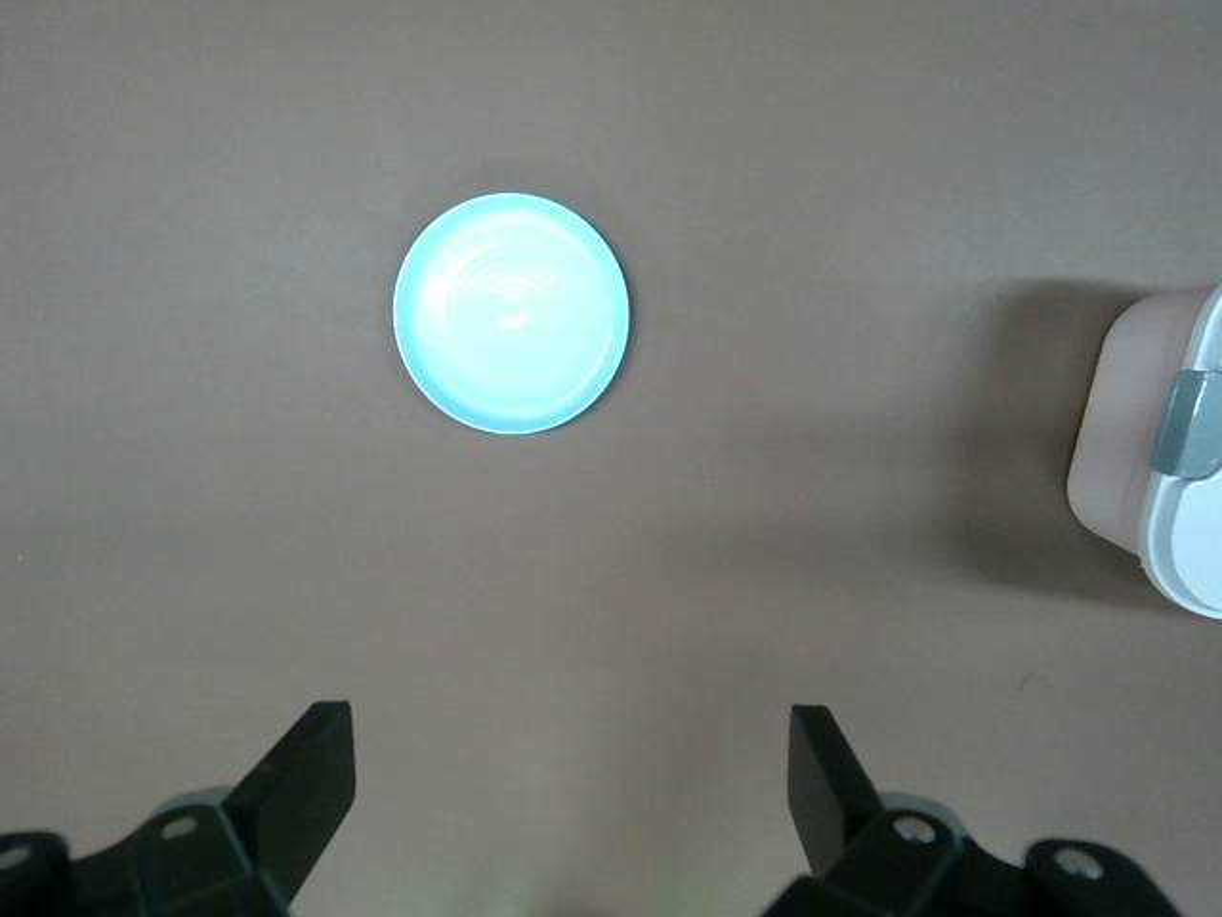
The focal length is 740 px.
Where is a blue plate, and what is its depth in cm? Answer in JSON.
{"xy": [510, 291], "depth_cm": 58.2}
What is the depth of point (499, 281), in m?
0.581
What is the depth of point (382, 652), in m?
0.645
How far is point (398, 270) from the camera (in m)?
0.589
